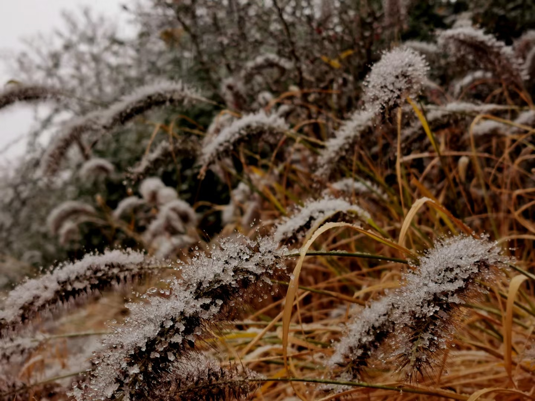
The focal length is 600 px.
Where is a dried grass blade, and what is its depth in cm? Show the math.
Pixel: (509, 322)
Endpoints: (510, 379), (515, 276)
Size in pixels = √((515 − 510)² + (379 − 276)²) = 103 px
Physical size ≈ 5.9 cm
Depth = focal length × physical size / size in pixels = 600 × 5.9 / 103 = 34.4 cm
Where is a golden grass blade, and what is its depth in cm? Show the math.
Pixel: (298, 269)
Endpoints: (282, 356), (362, 229)
Size in pixels = √((362 − 282)² + (356 − 229)²) = 150 px
Physical size ≈ 8.6 cm
Depth = focal length × physical size / size in pixels = 600 × 8.6 / 150 = 34.4 cm
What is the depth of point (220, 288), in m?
0.328
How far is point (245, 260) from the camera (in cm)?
33.9
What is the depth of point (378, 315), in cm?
36.9
